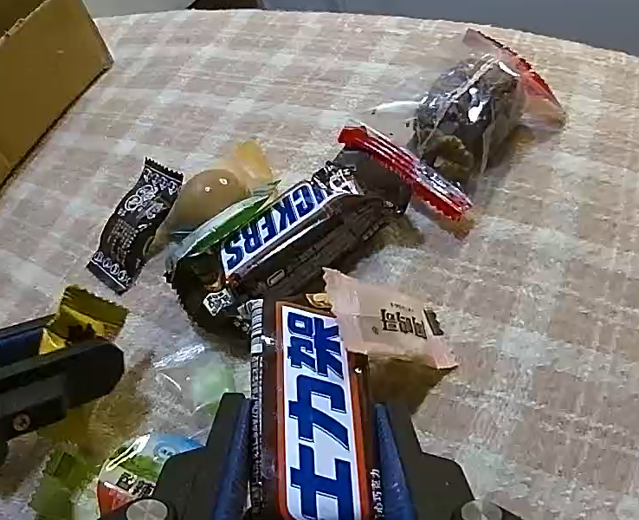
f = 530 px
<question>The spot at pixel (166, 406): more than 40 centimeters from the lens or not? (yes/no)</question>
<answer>No.</answer>
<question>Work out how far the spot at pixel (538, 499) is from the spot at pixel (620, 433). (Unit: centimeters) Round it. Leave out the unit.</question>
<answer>3</answer>
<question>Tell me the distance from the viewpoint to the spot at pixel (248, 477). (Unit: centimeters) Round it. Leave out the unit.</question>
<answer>10</answer>
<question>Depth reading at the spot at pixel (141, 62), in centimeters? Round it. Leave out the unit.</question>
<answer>29</answer>
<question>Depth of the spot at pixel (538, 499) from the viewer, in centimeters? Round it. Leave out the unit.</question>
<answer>12</answer>
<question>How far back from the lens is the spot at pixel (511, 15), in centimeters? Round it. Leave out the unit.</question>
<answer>62</answer>
